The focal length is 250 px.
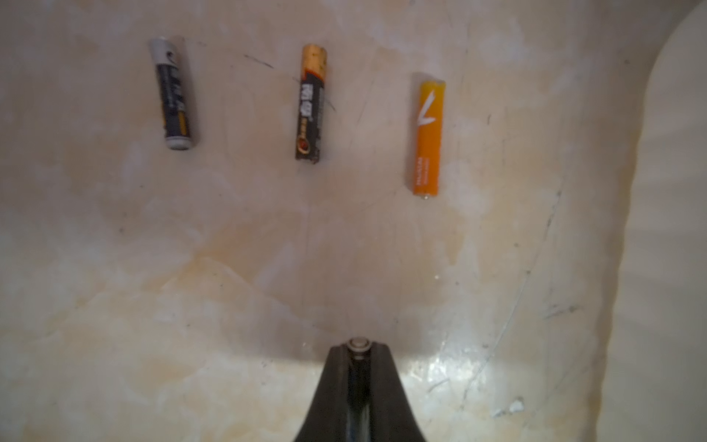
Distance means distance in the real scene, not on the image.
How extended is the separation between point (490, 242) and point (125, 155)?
173 mm

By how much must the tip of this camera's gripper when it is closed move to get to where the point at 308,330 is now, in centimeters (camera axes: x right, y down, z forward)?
(-2.3, -0.1, 2.1)

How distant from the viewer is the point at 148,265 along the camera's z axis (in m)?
0.121

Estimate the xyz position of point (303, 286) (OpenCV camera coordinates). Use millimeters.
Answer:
(-25, 30, 116)

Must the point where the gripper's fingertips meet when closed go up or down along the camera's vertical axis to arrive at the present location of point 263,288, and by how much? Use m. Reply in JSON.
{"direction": "up", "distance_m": 0.020}

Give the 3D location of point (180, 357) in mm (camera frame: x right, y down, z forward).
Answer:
(-87, 64, 122)

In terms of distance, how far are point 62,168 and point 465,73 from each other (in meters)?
0.194

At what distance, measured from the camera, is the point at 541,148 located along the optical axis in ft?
0.345

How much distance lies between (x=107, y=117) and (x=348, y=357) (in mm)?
150

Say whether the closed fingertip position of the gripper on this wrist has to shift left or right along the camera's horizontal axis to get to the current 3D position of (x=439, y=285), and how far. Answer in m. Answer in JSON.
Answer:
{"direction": "right", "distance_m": 0.036}

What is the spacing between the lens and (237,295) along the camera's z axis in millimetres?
118

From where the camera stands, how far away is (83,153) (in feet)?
0.392

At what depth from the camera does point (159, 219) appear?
0.119 metres

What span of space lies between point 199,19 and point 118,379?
16.8 cm

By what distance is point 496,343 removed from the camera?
110 mm

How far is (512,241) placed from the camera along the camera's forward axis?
108mm

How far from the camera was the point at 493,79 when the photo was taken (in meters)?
0.105

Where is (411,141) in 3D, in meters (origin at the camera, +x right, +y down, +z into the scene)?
(0.024, -0.032, 0.109)

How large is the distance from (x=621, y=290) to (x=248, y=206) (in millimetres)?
166

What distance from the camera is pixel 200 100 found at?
0.114 m

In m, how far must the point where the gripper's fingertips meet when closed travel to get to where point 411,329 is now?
0.030

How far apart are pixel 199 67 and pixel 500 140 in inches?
5.42
